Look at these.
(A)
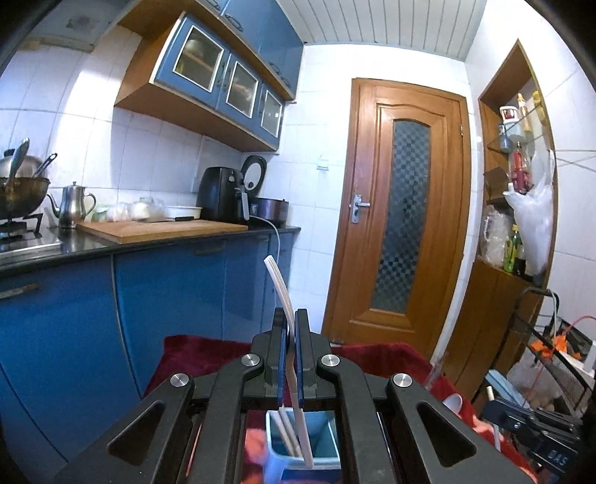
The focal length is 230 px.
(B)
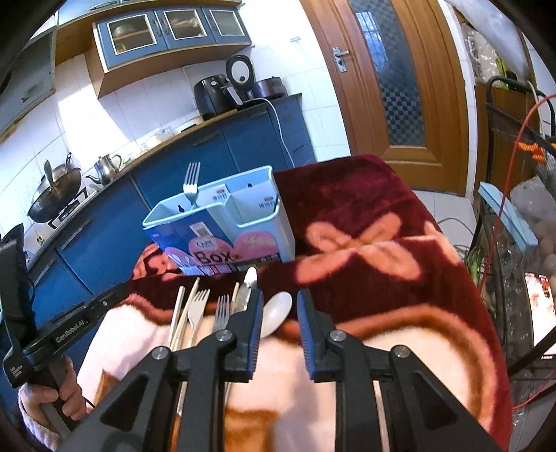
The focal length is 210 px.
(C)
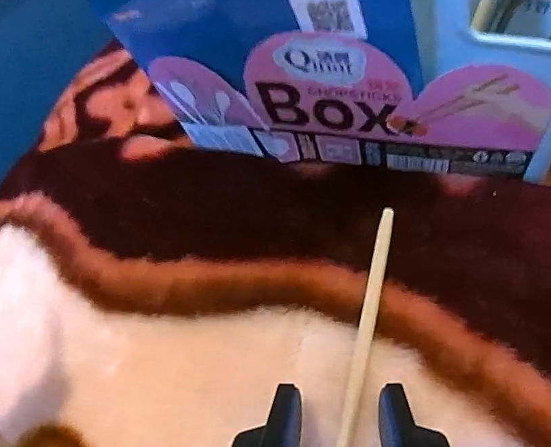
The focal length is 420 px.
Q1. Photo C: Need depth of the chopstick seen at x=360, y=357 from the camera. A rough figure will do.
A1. 0.13 meters

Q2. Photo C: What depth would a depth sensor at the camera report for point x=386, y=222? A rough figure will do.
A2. 0.15 meters

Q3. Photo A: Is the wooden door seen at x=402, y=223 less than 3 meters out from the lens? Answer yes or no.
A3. Yes

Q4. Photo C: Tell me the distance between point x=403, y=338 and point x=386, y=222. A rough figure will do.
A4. 0.05 meters

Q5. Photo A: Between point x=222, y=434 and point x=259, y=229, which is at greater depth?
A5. Point x=259, y=229

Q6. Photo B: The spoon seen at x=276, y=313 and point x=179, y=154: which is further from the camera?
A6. Point x=179, y=154

